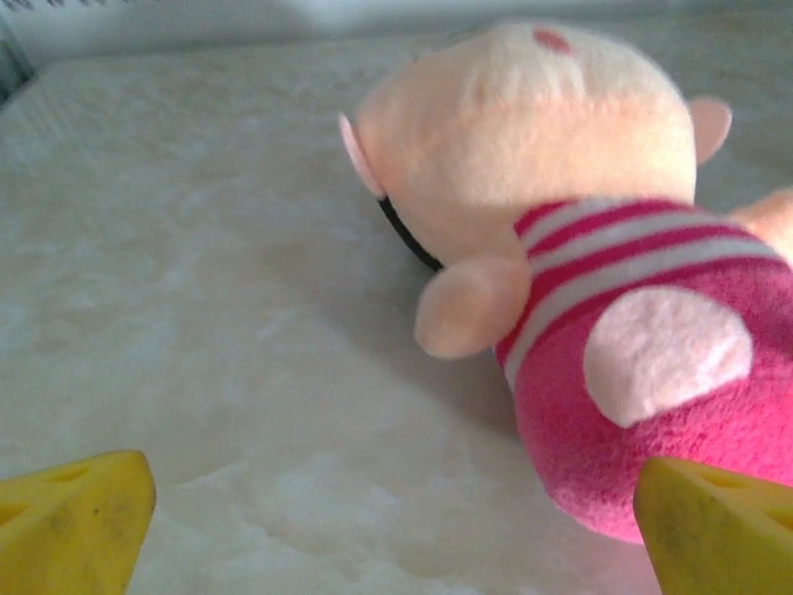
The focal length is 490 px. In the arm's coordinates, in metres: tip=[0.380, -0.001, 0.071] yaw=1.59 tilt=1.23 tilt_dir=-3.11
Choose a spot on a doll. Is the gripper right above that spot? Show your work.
Doll: at (595, 310)
Where the gripper would land: (397, 570)
Gap right in the image ≈ 0.047 m
Gap up in the image ≈ 0.035 m
Image right, in the arm's axes = (cos(yaw), sin(yaw)) = (cos(1.59), sin(1.59)) = (-0.019, 1.000)
Image up, in the arm's axes = (-sin(yaw), cos(yaw)) = (-1.000, -0.019)
Move = gap right · image right + gap up · image up = 0.047 · (-0.019, 1.000) + 0.035 · (-1.000, -0.019) = (-0.036, 0.046) m
Goal = tip + move = (0.380, -0.001) + (-0.036, 0.046) = (0.344, 0.045) m
Distance to move = √((-0.036)² + 0.046²) = 0.058 m
Lined up (within 0.02 m)? 0.058 ≥ 0.02, so no
